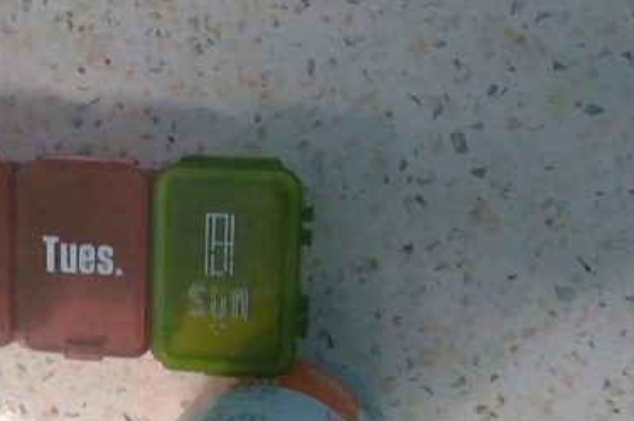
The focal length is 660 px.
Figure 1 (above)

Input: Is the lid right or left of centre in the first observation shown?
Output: left
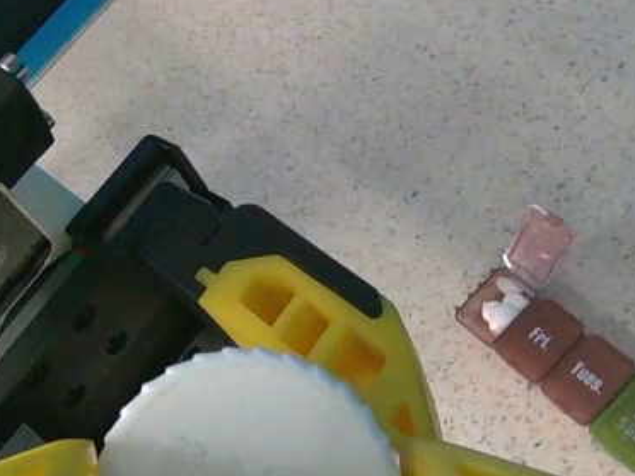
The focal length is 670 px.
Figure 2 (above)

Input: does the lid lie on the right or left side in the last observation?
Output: right
